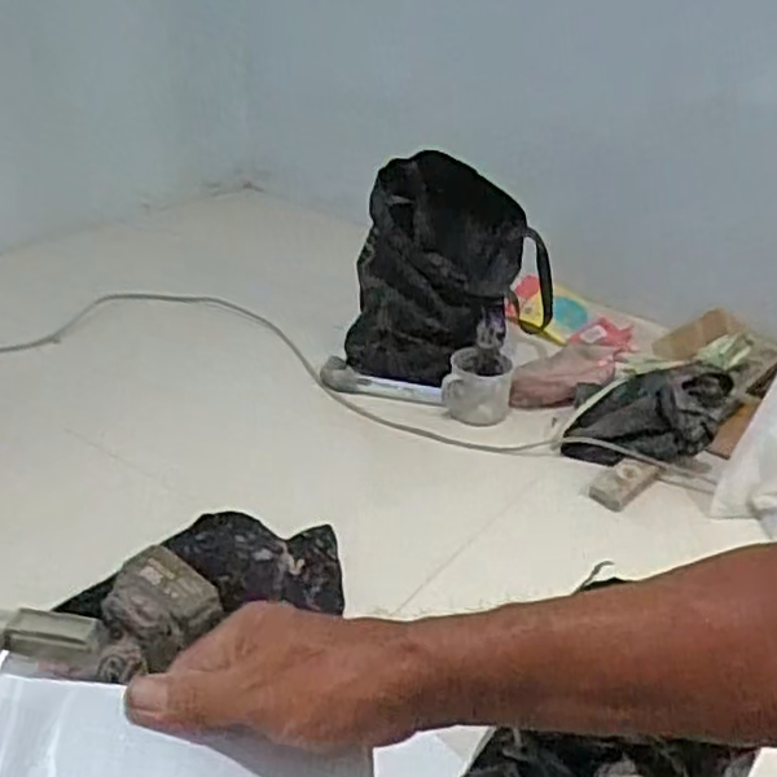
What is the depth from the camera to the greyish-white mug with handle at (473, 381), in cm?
135.7
